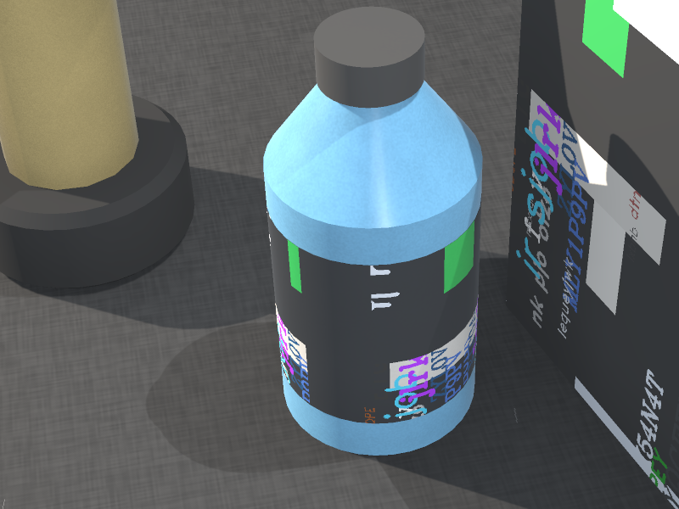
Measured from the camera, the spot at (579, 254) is 43.8 cm away.
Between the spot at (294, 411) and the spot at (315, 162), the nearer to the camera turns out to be the spot at (315, 162).
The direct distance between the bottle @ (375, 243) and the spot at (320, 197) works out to 2.0 cm.
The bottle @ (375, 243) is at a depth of 39.6 cm.
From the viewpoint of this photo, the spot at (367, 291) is 40.8 cm away.
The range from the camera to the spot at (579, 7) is 39.2 cm.
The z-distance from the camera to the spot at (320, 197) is 39.5 cm.
